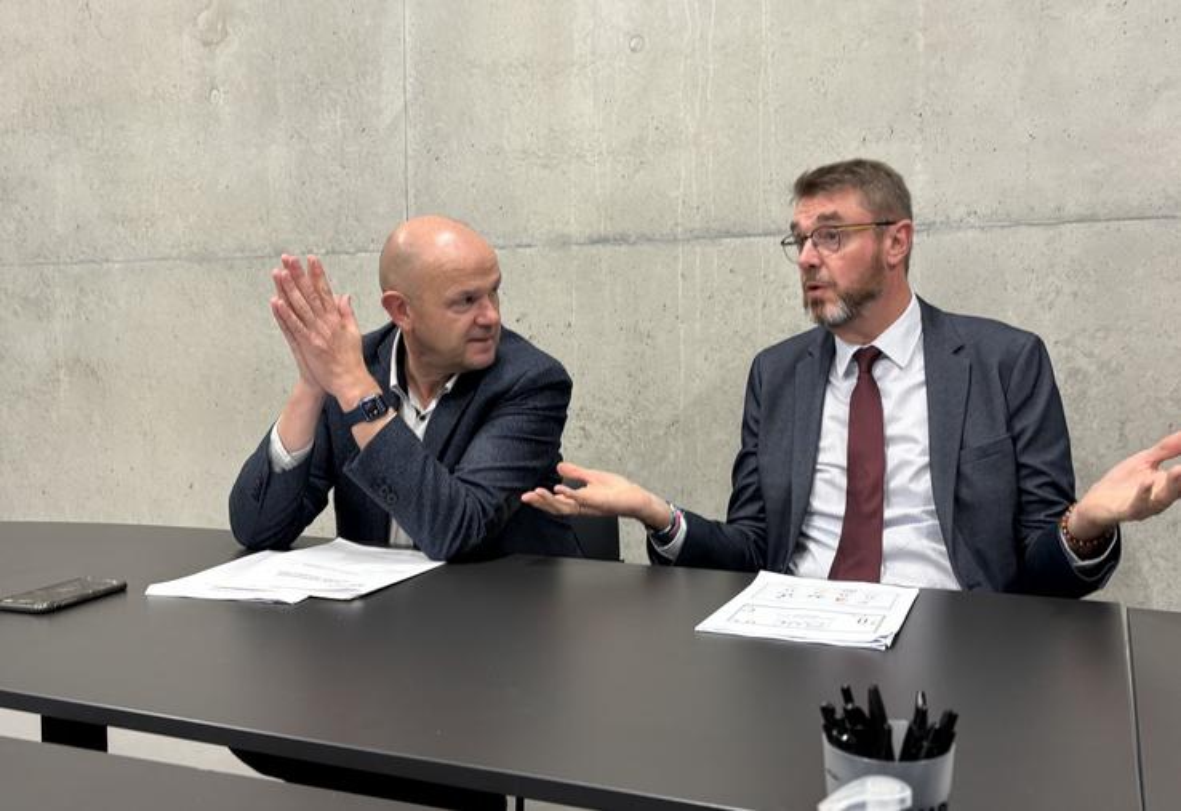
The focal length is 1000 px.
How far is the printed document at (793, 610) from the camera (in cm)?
135.6
